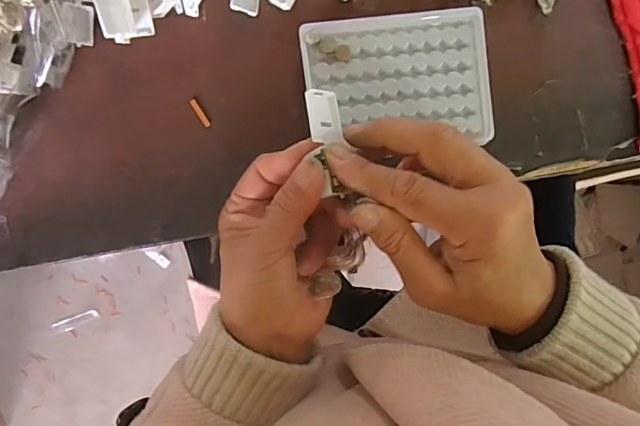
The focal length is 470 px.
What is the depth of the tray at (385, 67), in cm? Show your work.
Endpoints: (303, 76), (489, 76)
Actual size ≈ 13.5 cm
Apparent size = 489 - 303 = 186 px
Distance from the camera = focal length · actual size / apparent size = 470 · 13.5 / 186 = 34.1 cm
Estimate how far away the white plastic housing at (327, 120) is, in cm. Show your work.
Endpoints: (317, 89), (328, 145)
Actual size ≈ 3.0 cm
Apparent size = √((328 - 317)² + (145 - 89)²) = 57 px
Distance from the camera = focal length · actual size / apparent size = 470 · 3.0 / 57 = 24.7 cm
